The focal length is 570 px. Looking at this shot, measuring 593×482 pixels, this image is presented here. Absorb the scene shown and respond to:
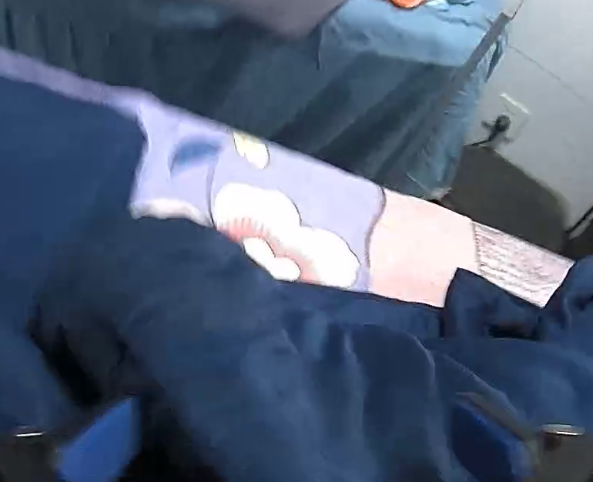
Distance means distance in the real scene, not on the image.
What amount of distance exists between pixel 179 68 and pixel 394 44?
308mm

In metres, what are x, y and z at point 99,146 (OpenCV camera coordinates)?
(-0.123, -0.060, 0.347)

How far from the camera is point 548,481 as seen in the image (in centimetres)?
7.4

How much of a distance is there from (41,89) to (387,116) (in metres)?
0.550

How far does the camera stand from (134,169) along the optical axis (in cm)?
34.6

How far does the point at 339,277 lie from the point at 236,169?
0.410ft

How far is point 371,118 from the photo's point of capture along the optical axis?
2.676 ft

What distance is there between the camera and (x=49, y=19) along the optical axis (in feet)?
2.846

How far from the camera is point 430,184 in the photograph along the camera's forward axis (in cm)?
91.9

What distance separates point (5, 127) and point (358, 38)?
0.489 meters

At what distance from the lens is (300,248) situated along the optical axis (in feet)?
1.314

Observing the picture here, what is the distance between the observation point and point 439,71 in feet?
2.473

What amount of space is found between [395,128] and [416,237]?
415mm

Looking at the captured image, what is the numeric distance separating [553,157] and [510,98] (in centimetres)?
17.8

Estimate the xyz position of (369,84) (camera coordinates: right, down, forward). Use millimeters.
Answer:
(98, -211, 756)

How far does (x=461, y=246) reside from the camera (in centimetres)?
45.2

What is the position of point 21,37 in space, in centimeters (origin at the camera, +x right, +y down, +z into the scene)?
(-49.8, -37.5, 92.3)

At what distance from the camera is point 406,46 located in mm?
718
